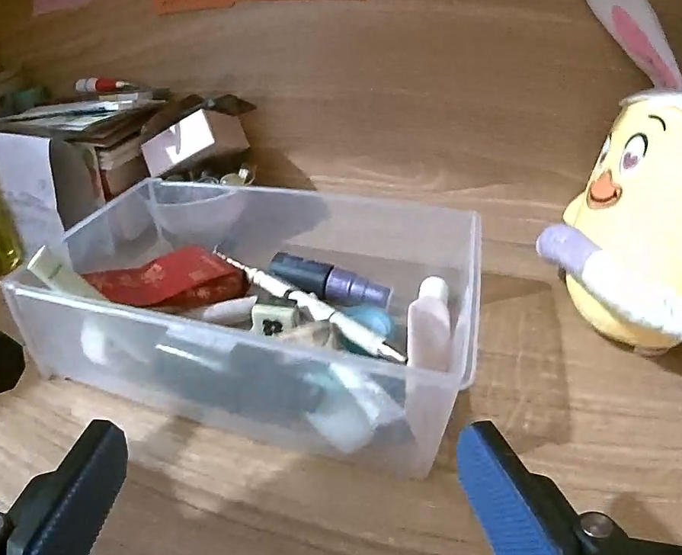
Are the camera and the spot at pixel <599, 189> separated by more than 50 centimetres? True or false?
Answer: False.
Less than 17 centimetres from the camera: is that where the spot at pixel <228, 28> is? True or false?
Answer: False.
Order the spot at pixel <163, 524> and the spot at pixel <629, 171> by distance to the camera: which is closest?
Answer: spot at pixel <163, 524>
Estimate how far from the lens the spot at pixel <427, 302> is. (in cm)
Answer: 30.6
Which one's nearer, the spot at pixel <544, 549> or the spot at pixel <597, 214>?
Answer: spot at pixel <544, 549>
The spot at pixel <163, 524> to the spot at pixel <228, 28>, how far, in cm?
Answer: 40.4
